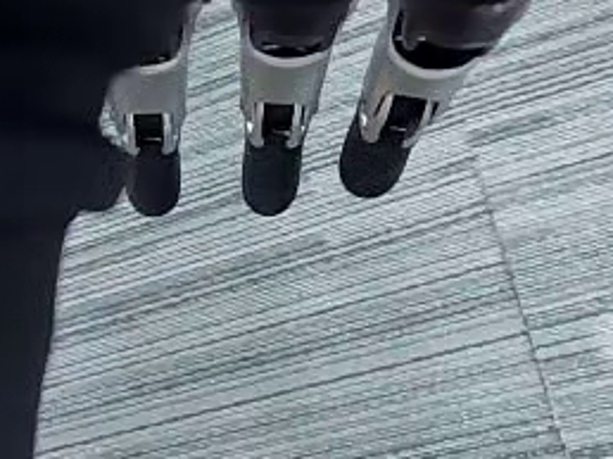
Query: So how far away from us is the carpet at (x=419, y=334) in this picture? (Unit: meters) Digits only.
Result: 0.628
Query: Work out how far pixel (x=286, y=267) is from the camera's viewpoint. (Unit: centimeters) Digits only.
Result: 67.2
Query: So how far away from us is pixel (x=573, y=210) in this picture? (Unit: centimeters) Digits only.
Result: 65.8
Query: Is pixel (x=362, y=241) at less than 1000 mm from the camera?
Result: Yes
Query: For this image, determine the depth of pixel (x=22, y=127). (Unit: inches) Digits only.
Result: 2.1
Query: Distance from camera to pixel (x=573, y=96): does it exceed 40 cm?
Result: Yes
